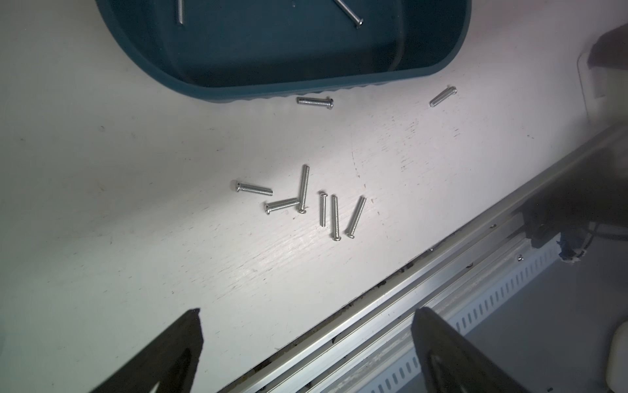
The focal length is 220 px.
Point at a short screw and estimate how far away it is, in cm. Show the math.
Position in the image: (334, 198)
Edges: (335, 195), (336, 240)
Size in pixels = √((336 − 335)² + (240 − 195)²) = 45 px
Actual size ≈ 4.4 cm
Depth = focal length × actual size ÷ size in pixels = 220 × 4.4 ÷ 45 = 21.5 cm
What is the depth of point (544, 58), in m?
0.293
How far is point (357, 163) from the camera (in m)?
0.231
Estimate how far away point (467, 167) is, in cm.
27.7
